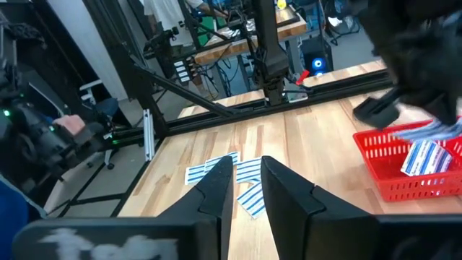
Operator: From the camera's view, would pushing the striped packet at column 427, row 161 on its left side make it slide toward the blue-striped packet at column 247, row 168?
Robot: no
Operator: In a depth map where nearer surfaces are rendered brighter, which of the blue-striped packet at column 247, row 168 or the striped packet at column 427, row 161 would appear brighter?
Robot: the striped packet
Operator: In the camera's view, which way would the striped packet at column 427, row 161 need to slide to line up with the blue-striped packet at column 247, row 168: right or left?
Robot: left
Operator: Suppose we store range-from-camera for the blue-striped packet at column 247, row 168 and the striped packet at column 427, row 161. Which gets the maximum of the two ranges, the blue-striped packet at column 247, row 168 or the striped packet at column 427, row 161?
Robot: the blue-striped packet
